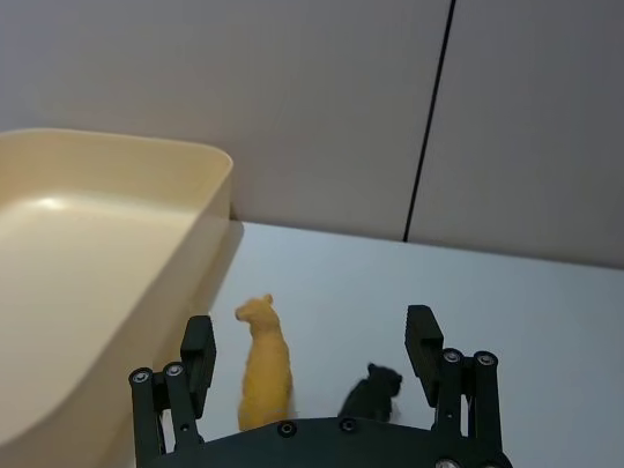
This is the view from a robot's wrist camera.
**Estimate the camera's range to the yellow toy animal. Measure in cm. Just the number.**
25.7

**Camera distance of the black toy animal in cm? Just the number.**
31.0

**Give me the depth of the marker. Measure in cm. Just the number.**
Not in frame.

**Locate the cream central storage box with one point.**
column 162, row 170

